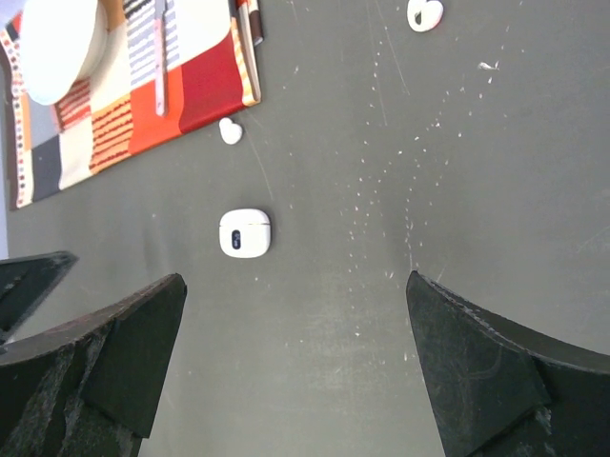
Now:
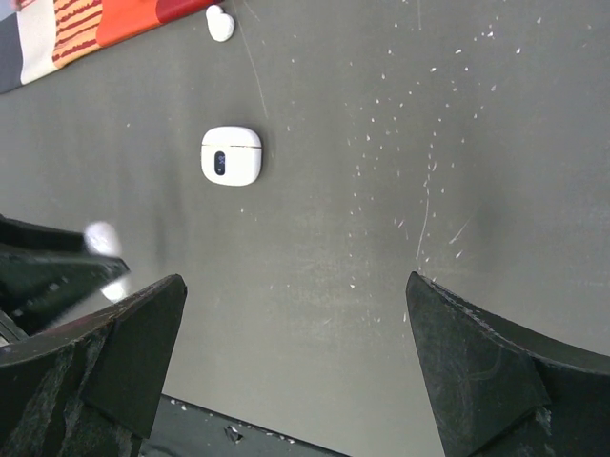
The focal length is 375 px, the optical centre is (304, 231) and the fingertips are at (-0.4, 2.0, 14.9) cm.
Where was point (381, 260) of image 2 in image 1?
[379, 308]
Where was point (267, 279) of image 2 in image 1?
[282, 337]
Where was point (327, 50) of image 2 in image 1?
[317, 145]
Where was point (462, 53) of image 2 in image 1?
[420, 139]
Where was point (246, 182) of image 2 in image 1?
[259, 253]
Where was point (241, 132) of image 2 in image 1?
[253, 213]
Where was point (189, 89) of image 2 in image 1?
[206, 183]
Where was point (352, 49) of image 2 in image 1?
[336, 143]
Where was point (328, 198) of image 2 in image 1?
[329, 260]
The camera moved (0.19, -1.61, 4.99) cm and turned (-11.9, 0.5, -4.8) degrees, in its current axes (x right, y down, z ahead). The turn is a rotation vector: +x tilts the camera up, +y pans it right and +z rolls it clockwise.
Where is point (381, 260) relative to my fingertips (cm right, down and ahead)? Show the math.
Same point in image 1: (379, 308)
Lens distortion: small
Corrected for the turn = (379, 308) rotated by (11.9, -0.5, 4.8) degrees = (371, 235)
Shift in y = 235 - 260 = -25 px
Pixels from centre = 235 - 231 = 4 px
Depth = (focal length × move down - pixels from centre × move ahead) / shift = (375 × (-1.61) - 4 × 4.99) / (-25) = (-603.75 - 19.96) / (-25) = -623.71 / (-25) = 24.9 cm
Right of the camera = (x - centre x) × depth / focal length = (381 - 304) × 24.9 / 375 = 5.1 cm
Down from the camera = (y - centre y) × depth / focal length = (260 - 231) × 24.9 / 375 = 1.9 cm
From the fingertips = (right, down, depth) - fingertips = (5.1, 1.9, 24.9) - (-0.4, 2.0, 14.9) = (5.5, -0.1, 10.0) cm
Is that point where the fingertips would close? no
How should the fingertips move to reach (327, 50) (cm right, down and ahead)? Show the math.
Same point in image 1: (317, 145)
Lens distortion: small
Corrected for the turn = (317, 145) rotated by (11.9, -0.5, 4.8) degrees = (326, 59)
Shift in y = 59 - 50 = 9 px, too small to triangulate
Depth by eye ≈ 25.4 cm
Right of the camera ≈ 1.5 cm
Down from the camera ≈ -12.4 cm
From the fingertips = (right, down, depth) - fingertips = (1.5, -12.4, 25.4) - (-0.4, 2.0, 14.9) = (1.9, -14.4, 10.5) cm
Is that point where the fingertips would close? no
